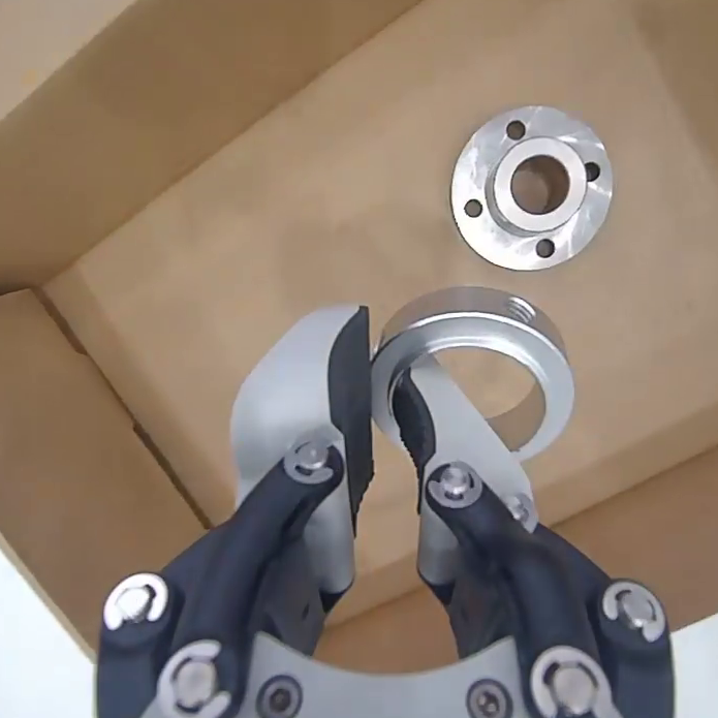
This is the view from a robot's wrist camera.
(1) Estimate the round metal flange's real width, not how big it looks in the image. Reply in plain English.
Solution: Maybe 5.6 cm.
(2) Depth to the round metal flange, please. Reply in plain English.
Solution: Roughly 17.4 cm from the viewpoint.
